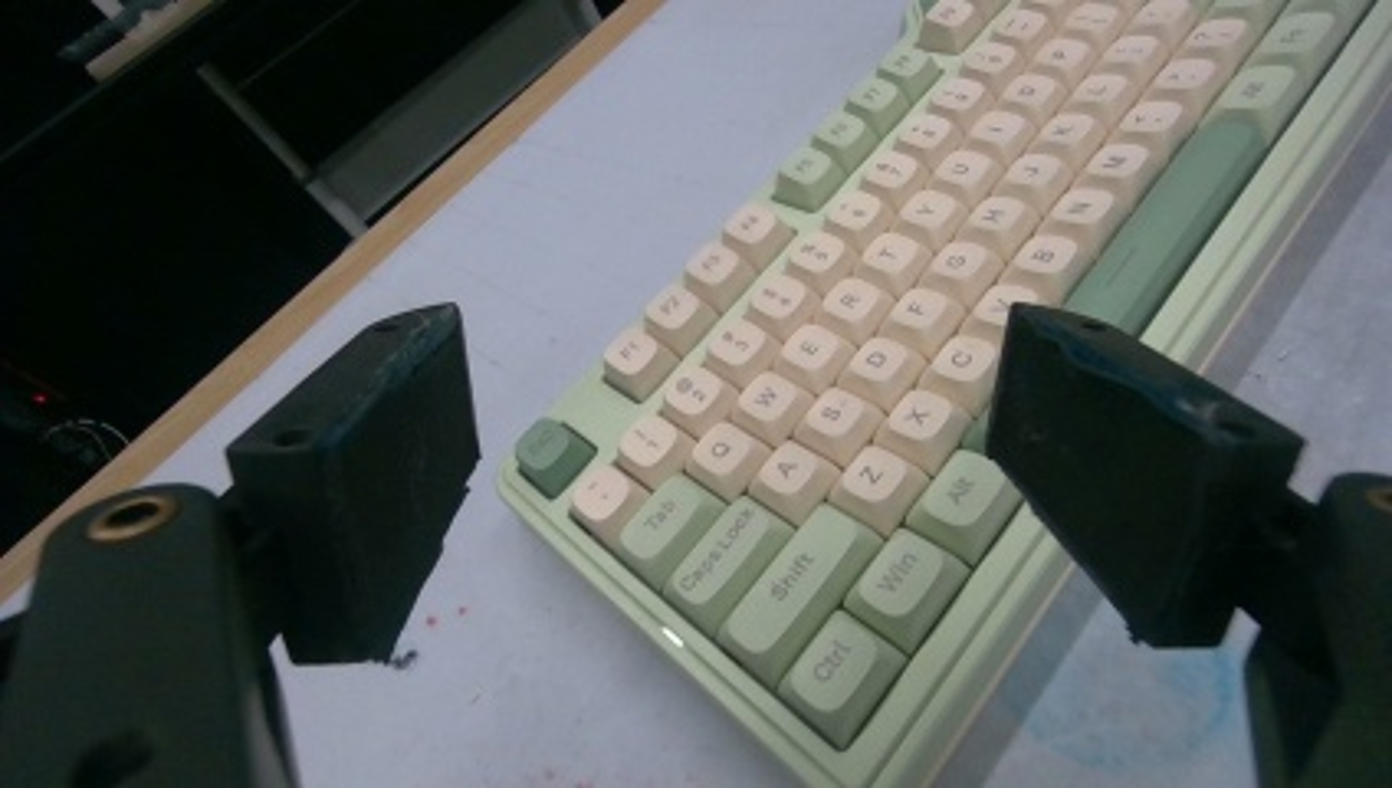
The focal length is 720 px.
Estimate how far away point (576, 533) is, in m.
0.194
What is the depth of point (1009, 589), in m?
0.149
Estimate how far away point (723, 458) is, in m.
0.184
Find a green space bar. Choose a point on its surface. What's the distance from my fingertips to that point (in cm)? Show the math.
Where the fingertips would meet: at (728, 364), depth ≈ 10.8 cm
Green space bar: at (1117, 297), depth ≈ 16.9 cm
Forward = object depth - fingertip depth = 16.9 - 10.8 = 6.1 cm
Right of the fingertips ≈ 9.6 cm
Down from the fingertips ≈ -1.9 cm
Total distance = √(forward² + right² + down²) = √(6.1² + 9.6² + (-1.9)²) = 11.5 cm
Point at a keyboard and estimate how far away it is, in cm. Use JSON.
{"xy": [1075, 155], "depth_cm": 20.2}
